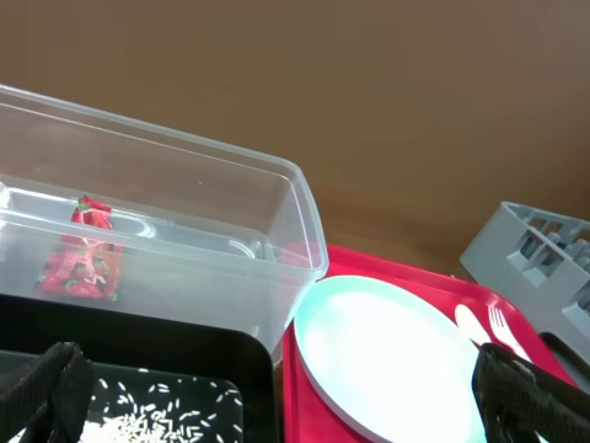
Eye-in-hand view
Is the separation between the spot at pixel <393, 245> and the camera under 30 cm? nope
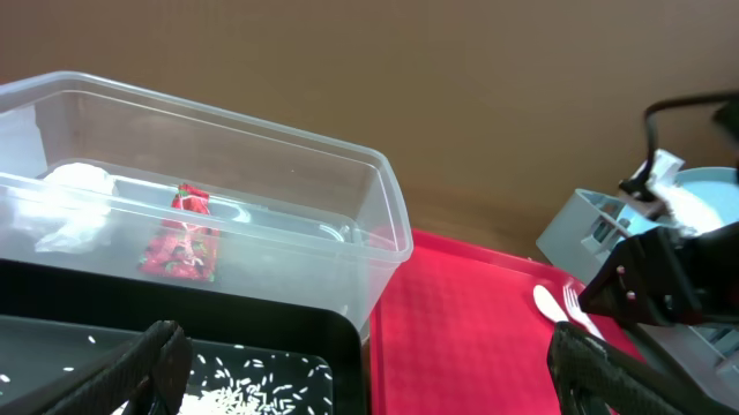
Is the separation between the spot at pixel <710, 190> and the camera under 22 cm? nope
